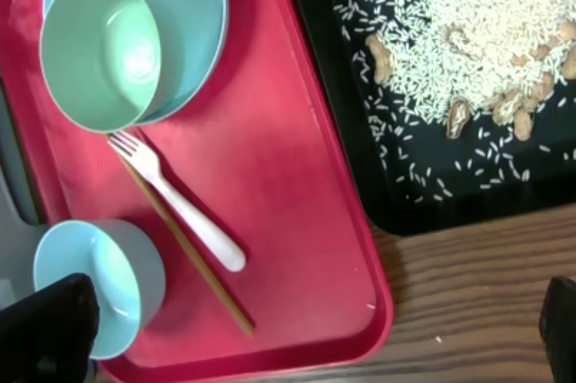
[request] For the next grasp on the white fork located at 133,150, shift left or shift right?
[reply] Left, I think.
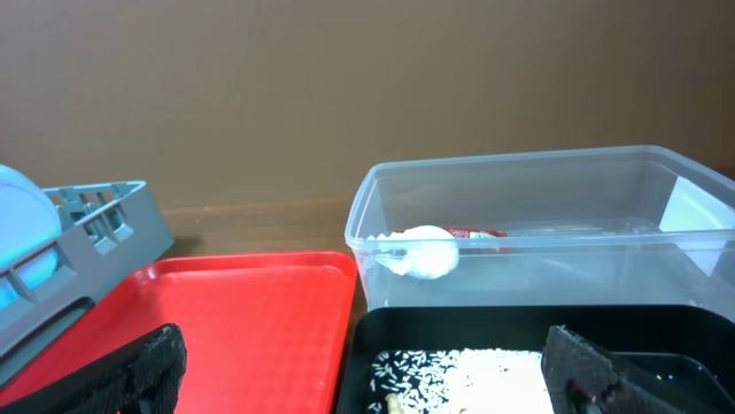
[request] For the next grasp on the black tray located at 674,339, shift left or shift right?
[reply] Right, I think.
